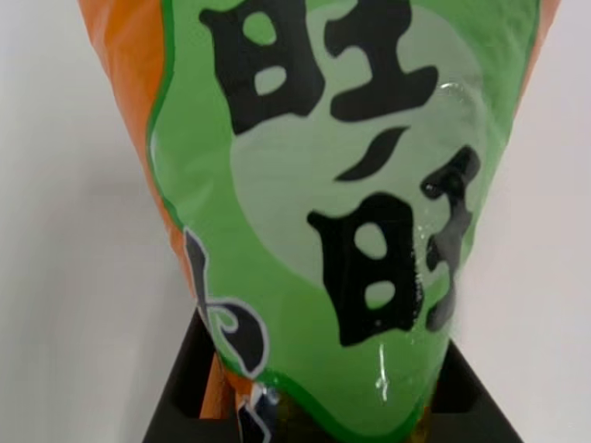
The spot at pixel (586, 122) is 0.0 cm above the table.
